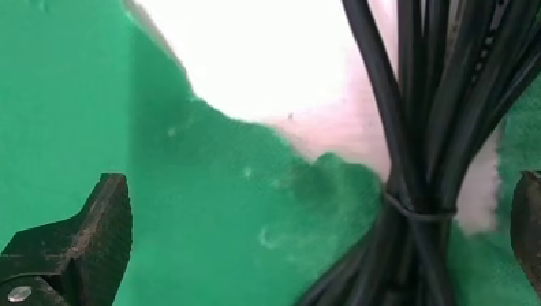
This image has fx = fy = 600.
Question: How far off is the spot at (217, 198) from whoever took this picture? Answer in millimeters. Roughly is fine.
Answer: 207 mm

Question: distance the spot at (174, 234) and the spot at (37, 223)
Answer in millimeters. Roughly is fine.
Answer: 61 mm

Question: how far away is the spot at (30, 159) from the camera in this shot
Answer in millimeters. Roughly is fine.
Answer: 231 mm

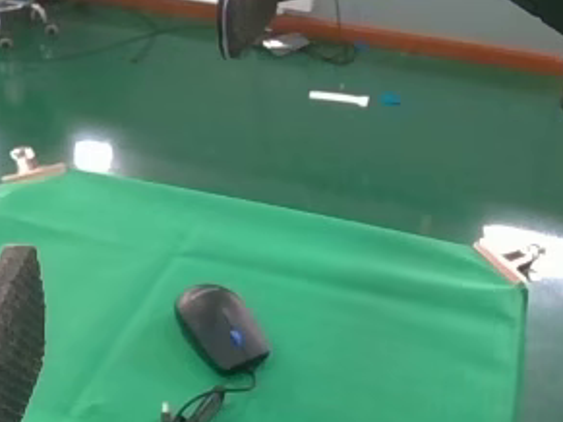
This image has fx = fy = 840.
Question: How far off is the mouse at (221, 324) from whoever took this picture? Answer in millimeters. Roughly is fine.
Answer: 745 mm

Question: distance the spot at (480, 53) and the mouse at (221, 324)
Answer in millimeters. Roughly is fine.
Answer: 2928 mm

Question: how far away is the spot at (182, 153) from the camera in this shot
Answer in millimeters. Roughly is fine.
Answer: 2836 mm

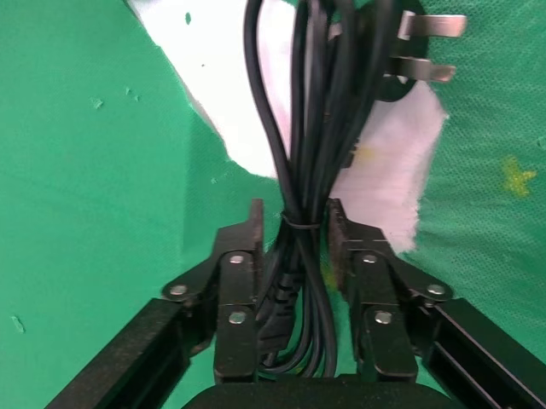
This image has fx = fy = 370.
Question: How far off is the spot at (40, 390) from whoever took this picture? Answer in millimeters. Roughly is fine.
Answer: 311 mm

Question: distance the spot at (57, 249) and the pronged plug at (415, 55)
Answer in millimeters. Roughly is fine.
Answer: 254 mm

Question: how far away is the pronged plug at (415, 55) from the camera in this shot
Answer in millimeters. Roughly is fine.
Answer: 145 mm

